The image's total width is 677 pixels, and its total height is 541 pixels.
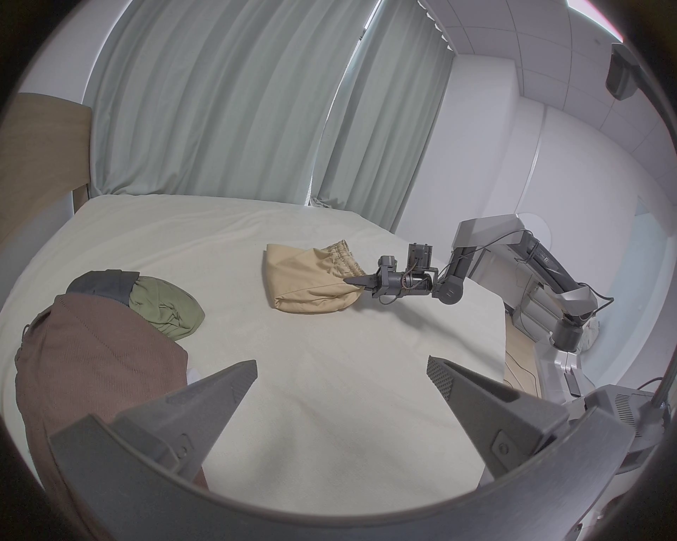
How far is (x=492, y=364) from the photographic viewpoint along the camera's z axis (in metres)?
0.362

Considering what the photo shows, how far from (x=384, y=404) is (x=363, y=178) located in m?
1.744

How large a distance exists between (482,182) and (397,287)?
84.04 inches

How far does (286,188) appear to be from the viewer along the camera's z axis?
4.034 ft

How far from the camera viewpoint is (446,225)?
75.62 inches

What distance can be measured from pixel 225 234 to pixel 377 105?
61.71 inches

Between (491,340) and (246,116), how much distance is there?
5.054ft

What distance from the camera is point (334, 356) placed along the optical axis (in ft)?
0.953

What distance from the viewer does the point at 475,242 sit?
32.6 centimetres

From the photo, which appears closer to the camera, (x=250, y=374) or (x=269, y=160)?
(x=250, y=374)

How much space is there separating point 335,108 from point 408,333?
58.18 inches

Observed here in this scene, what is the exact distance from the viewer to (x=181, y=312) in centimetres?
22.0

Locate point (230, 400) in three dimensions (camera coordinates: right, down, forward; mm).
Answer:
(-50, 61, 67)

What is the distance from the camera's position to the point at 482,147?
1.434m

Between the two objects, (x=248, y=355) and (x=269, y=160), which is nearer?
(x=248, y=355)

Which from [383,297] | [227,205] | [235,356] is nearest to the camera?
[235,356]

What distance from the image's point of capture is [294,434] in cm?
16.6

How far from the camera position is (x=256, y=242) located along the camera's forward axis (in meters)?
0.549

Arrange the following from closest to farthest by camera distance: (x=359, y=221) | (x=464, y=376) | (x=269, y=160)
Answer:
(x=464, y=376)
(x=269, y=160)
(x=359, y=221)

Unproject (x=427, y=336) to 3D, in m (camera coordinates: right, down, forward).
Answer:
(0.216, 0.160, 0.405)

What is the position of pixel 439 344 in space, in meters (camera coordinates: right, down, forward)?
(0.244, 0.177, 0.388)

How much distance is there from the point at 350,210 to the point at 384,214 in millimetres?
492

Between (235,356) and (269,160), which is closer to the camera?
(235,356)
